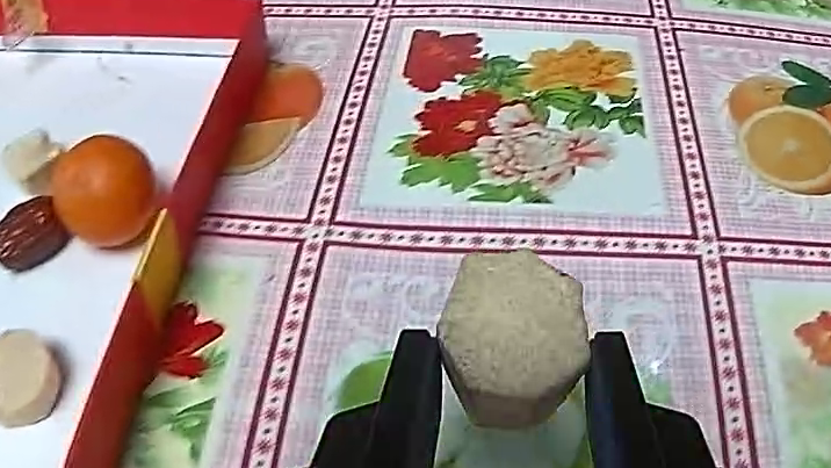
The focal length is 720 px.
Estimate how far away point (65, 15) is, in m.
0.262
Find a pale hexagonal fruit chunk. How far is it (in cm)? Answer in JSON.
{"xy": [513, 342], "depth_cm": 11.3}
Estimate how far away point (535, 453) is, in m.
0.168
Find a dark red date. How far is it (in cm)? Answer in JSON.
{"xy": [26, 235], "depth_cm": 18.4}
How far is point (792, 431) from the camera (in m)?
0.172
